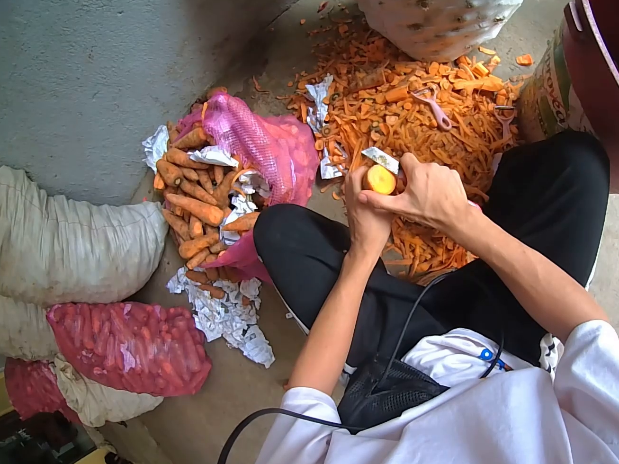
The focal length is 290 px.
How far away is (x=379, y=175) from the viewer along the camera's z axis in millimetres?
366

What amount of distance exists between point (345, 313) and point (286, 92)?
0.754 m

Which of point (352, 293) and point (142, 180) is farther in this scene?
point (142, 180)

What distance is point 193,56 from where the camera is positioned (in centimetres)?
83.3

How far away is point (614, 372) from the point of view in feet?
0.421

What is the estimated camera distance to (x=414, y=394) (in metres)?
0.286

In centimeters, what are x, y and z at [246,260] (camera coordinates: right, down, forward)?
(-17.7, 7.7, 79.5)

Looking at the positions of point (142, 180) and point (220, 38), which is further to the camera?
point (142, 180)

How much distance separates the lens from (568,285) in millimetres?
223

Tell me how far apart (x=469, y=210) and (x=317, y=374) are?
28.7 centimetres

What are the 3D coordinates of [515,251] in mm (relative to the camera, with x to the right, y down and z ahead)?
(233, 22, 271)

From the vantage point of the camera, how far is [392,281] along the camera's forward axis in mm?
431

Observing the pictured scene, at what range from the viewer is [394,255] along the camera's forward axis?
2.583 feet

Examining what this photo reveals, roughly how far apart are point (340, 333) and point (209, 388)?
112.8 cm

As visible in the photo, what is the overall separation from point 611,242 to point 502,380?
2.405 feet

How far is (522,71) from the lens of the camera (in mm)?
562

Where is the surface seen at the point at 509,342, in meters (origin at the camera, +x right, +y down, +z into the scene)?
(0.255, 0.148, 0.294)

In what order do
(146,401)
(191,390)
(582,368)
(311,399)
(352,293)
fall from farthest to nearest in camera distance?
(146,401), (191,390), (352,293), (311,399), (582,368)

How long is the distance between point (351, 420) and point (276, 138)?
579 mm

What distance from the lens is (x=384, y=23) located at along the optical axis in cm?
56.4

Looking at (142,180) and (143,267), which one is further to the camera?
(142,180)

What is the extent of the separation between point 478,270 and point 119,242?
3.459 ft

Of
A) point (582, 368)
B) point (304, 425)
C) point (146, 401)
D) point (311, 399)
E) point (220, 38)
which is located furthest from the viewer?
point (146, 401)
